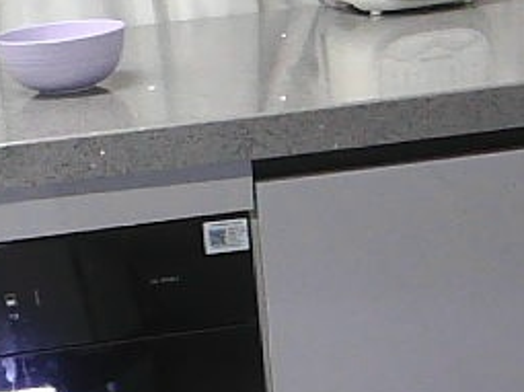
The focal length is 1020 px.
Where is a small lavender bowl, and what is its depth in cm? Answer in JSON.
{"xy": [68, 56], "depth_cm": 101.7}
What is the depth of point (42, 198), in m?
0.900
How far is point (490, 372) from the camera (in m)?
1.033
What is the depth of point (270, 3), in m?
1.444
